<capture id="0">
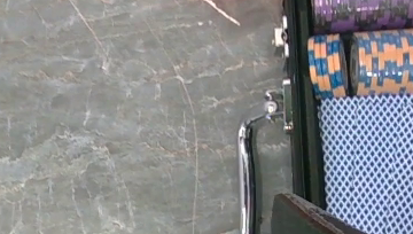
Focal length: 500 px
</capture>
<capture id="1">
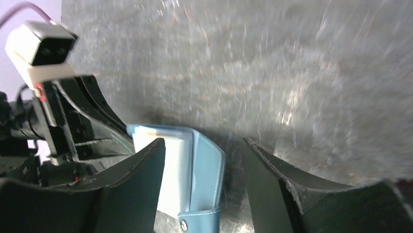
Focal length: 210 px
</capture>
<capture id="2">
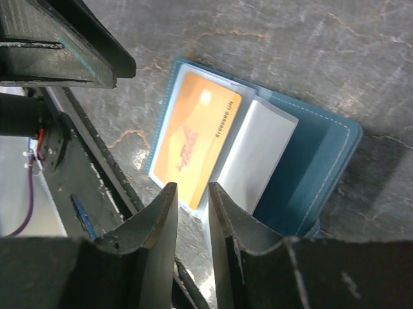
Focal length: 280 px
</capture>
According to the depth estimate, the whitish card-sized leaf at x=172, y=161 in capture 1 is 21.2 cm from the camera.
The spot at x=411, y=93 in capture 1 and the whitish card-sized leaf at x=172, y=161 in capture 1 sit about 18.5 cm from each other.
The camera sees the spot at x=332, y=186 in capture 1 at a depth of 6.5 cm.
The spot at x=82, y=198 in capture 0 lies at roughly 33.6 cm from the camera.
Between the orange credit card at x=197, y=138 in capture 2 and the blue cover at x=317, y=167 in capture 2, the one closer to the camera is the blue cover.
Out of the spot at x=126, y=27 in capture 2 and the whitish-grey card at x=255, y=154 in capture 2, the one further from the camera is the spot at x=126, y=27 in capture 2.
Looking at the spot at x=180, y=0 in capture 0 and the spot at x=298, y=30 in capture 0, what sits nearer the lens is the spot at x=298, y=30 in capture 0.
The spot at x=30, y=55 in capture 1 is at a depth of 21.5 cm.
